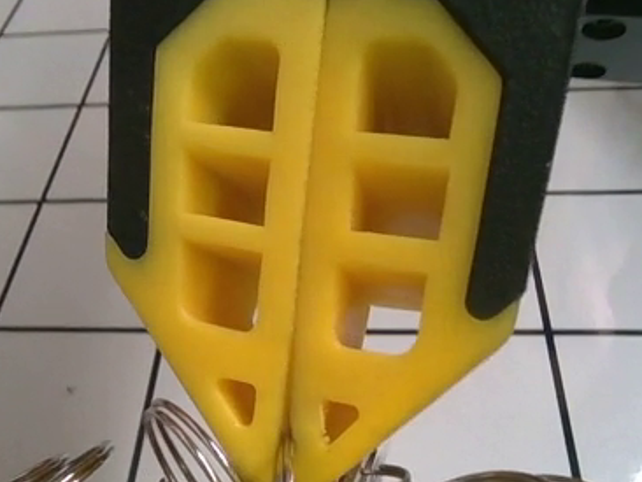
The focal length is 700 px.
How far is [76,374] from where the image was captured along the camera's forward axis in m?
0.353

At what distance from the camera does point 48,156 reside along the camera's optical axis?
47.2 centimetres

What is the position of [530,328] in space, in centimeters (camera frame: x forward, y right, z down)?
(35.8, 10.7, 4.5)

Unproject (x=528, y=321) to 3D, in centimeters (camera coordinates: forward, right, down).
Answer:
(36.1, 10.7, 4.2)

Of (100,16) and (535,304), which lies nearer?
(535,304)

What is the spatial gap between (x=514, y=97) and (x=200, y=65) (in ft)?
0.121

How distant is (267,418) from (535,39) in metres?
0.054

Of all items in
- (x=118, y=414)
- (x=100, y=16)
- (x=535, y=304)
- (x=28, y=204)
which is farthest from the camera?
(x=100, y=16)

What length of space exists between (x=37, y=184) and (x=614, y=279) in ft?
1.174

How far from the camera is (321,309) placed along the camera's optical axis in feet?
0.280

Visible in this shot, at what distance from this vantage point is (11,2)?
2.033 ft

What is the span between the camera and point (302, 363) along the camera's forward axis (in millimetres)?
87

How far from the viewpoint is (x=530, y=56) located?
0.075 metres

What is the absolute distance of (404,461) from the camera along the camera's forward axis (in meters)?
0.313

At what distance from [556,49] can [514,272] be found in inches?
0.94

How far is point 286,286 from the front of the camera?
85 mm

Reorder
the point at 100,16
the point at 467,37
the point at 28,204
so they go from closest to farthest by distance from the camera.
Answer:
the point at 467,37, the point at 28,204, the point at 100,16

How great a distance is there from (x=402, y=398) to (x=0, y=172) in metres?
0.448

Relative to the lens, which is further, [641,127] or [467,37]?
[641,127]

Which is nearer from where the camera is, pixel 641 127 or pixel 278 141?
pixel 278 141

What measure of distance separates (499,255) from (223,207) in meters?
0.038

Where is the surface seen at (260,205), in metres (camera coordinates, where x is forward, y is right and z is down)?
(0.097, -0.008, -0.005)

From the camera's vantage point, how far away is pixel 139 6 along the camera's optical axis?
0.084 m
